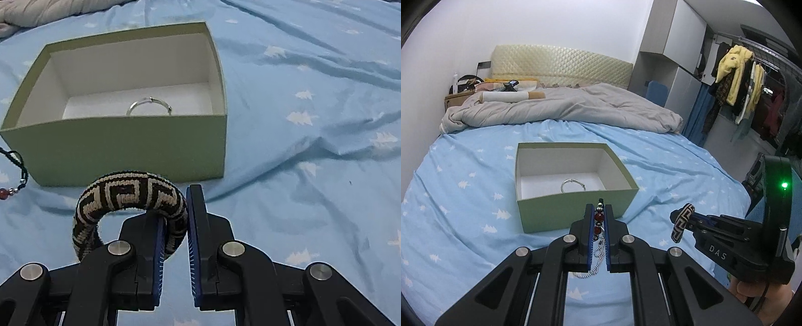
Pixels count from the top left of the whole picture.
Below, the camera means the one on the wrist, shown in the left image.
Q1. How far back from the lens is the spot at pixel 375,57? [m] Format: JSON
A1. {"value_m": 0.458}

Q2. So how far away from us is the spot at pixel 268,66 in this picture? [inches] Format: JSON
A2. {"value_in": 17.9}

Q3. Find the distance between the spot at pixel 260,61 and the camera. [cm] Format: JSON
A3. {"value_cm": 46.1}

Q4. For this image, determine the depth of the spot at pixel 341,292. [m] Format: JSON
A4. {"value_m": 0.065}

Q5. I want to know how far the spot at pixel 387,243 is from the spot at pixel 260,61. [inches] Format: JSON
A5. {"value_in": 13.9}

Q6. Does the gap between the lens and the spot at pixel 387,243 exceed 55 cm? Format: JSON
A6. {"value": false}

